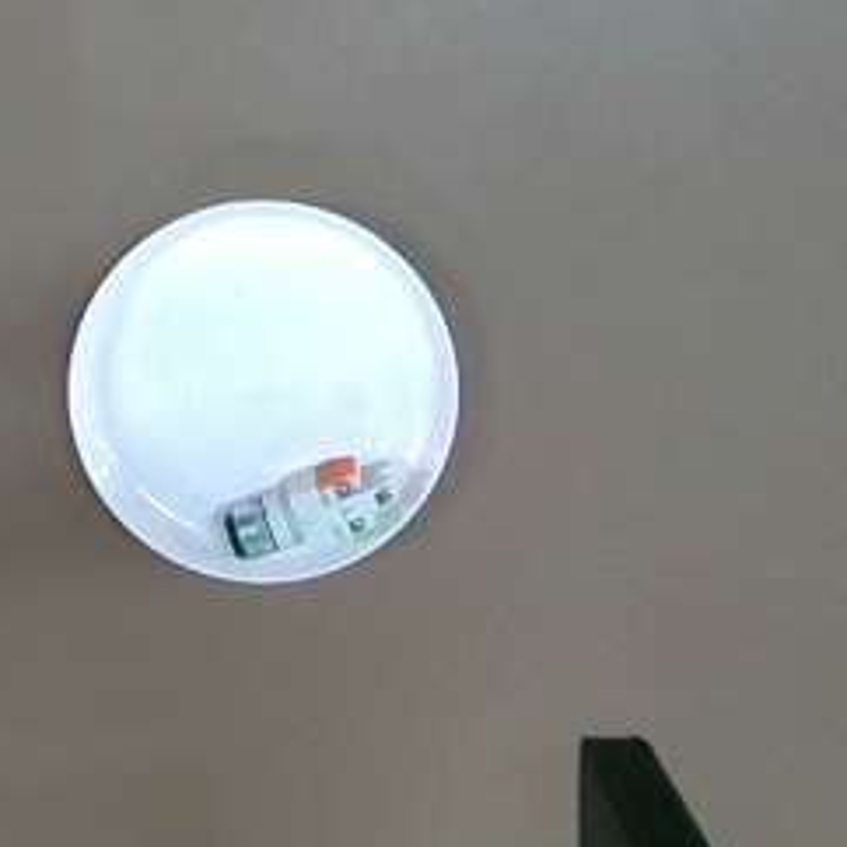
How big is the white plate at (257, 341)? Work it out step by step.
Physical span ≈ 18.3 cm
Edges: (71, 392), (456, 392)
Apparent span = 456 - 71 = 385 px
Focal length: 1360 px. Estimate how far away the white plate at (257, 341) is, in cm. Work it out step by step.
Distance = focal length × physical span / apparent span = 1360 × 18.3 / 385 = 64.6 cm
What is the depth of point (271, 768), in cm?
68.4
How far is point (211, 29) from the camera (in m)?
0.639
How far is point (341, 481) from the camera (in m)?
0.637
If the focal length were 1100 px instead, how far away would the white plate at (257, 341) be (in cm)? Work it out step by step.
Distance = focal length × physical span / apparent span = 1100 × 18.3 / 385 = 52.3 cm
